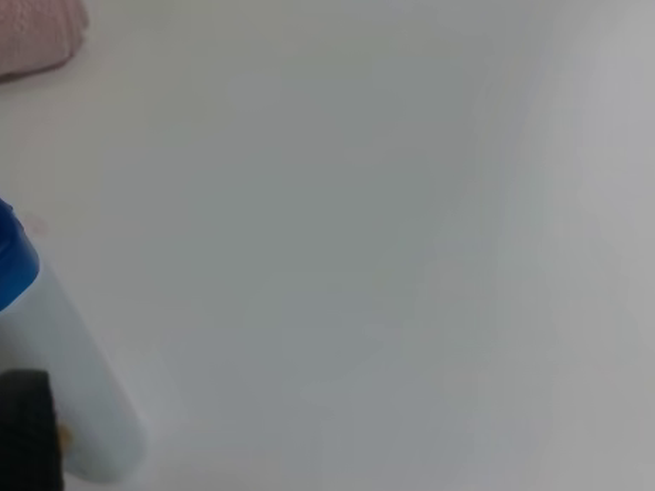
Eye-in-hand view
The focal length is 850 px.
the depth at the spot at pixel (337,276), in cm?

41.0

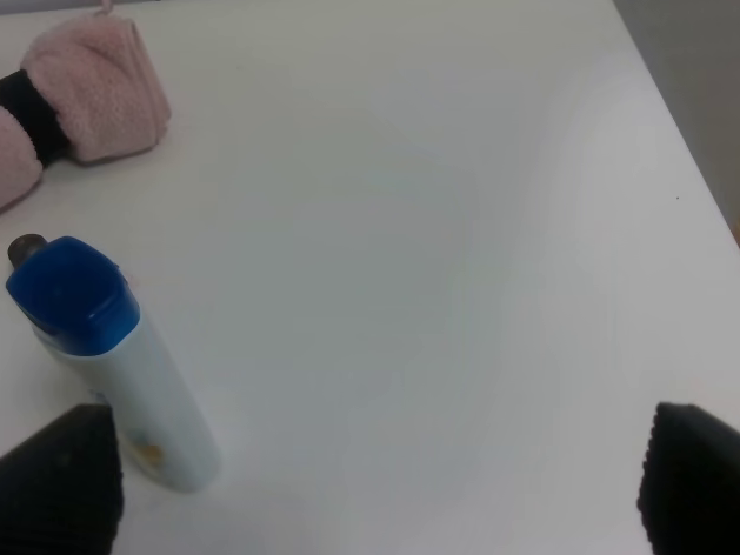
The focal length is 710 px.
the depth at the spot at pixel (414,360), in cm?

39.4

